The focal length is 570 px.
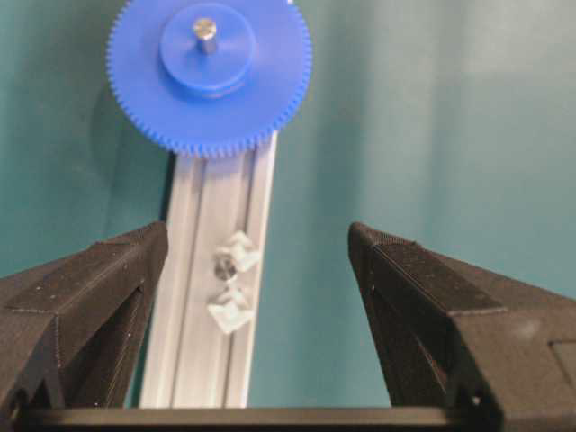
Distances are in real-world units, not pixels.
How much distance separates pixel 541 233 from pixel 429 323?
30.8cm

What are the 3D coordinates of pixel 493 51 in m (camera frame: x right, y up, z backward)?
(0.153, 0.114, -0.404)

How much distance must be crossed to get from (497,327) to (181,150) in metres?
0.27

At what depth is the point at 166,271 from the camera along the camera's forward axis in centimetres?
36.8

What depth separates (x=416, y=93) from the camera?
402 mm

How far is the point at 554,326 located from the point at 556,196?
1.064 ft

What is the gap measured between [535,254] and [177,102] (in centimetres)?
24.9

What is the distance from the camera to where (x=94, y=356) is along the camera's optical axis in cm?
12.9

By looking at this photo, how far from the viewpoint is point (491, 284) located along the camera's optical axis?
109 mm

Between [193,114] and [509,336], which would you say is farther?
[193,114]

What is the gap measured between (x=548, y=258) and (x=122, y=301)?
12.79 inches

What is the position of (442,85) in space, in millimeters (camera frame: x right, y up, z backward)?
(116, 89, -403)

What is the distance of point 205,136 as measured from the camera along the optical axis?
1.133 ft

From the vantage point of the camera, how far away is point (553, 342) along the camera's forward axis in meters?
0.09

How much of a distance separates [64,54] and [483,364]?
0.39 m

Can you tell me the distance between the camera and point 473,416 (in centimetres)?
8.4

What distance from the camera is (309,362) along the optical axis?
359mm

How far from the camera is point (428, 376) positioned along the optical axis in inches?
4.92

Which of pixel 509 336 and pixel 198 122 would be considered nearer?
pixel 509 336

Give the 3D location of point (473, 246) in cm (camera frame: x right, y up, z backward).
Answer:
(12.9, -2.2, -37.8)
